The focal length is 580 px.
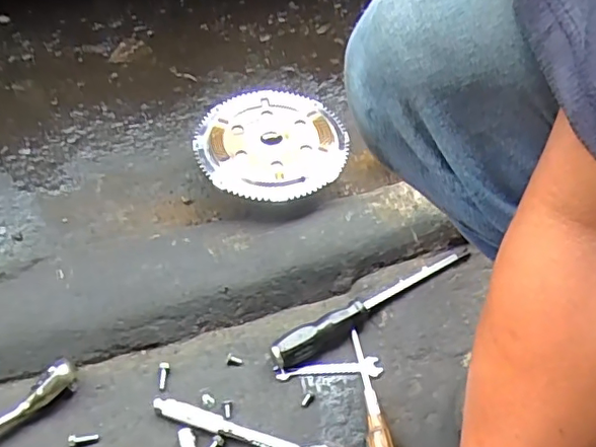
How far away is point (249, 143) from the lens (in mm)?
697

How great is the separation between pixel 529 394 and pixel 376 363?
1.123 feet

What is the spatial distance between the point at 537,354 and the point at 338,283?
390 millimetres

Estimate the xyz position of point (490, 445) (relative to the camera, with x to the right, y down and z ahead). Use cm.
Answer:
(10.2, 11.8, 31.0)

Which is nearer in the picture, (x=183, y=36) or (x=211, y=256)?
(x=211, y=256)

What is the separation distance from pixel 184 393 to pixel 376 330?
0.214 metres

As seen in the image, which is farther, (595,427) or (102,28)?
(102,28)

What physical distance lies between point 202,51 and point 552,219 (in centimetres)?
74.9

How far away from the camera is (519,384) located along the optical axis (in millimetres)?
283

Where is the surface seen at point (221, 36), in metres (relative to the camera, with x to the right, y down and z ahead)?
(-0.124, -0.302, 0.939)

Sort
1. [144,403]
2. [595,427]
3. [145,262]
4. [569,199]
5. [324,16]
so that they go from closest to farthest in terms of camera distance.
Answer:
[569,199] → [595,427] → [144,403] → [145,262] → [324,16]

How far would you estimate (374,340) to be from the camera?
0.632m

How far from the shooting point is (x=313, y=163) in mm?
683

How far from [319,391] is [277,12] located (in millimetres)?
672

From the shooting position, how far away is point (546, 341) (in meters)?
0.268

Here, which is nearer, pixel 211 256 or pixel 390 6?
pixel 390 6

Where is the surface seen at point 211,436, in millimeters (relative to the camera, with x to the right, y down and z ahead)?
(-82, 202, 552)

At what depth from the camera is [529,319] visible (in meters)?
0.271

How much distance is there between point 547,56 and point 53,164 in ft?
2.204

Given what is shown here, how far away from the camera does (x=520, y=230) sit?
27.5 cm

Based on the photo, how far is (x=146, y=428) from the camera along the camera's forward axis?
0.566m

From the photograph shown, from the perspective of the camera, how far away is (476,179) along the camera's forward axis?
293 mm

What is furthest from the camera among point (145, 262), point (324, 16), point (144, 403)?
point (324, 16)
